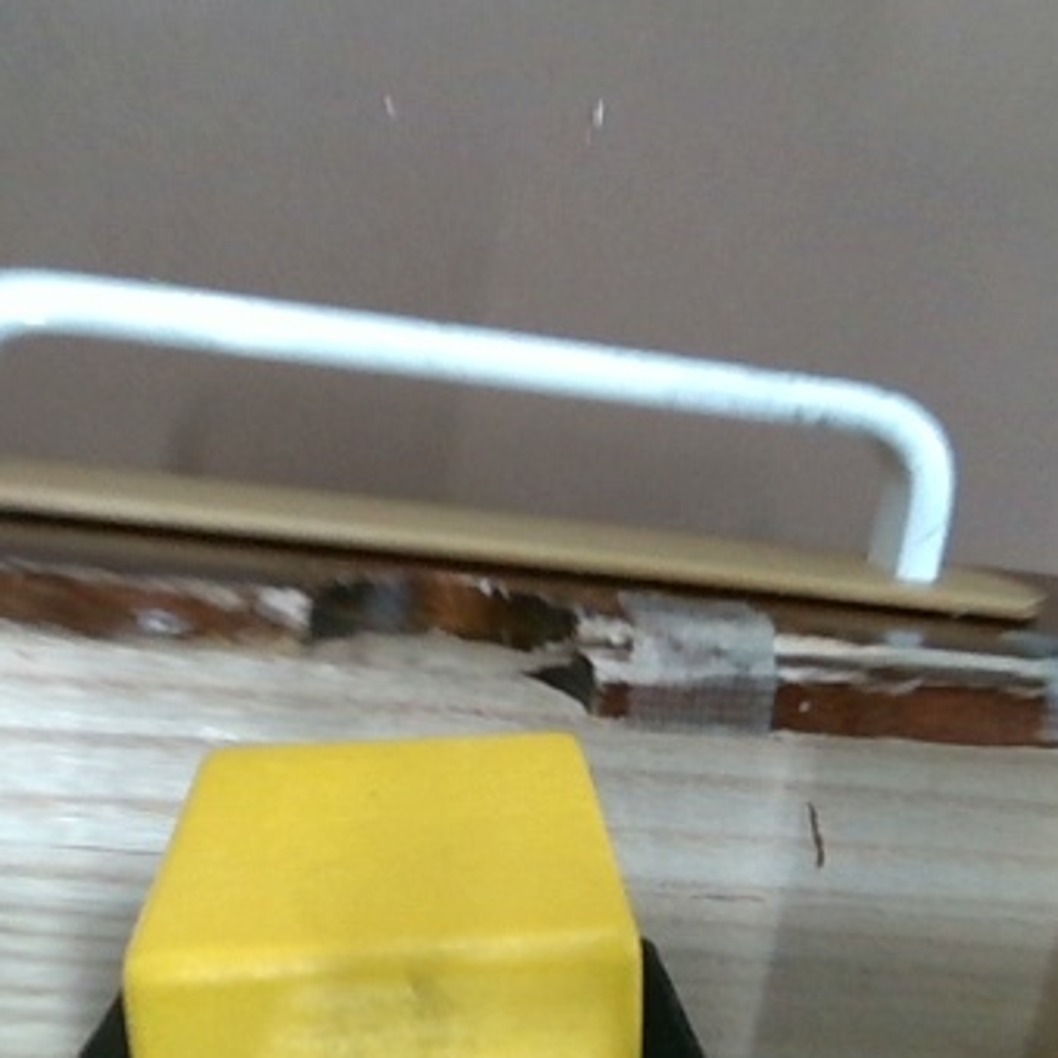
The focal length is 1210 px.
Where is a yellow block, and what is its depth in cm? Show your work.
Pixel: (388, 947)
Opposite edges: (129, 1017), (638, 1017)
Size in the image = 638 − 129 = 509 px
Physical size ≈ 5.0 cm
Distance = focal length × physical size / size in the image = 1210 × 5.0 / 509 = 11.9 cm
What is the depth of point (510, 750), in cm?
15.1
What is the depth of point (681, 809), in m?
0.245
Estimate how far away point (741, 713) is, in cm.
16.7
